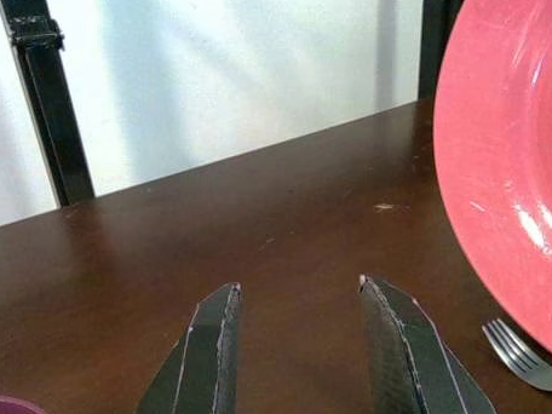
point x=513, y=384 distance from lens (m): 0.278
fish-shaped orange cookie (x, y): fish-shaped orange cookie not visible
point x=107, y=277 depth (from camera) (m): 0.411
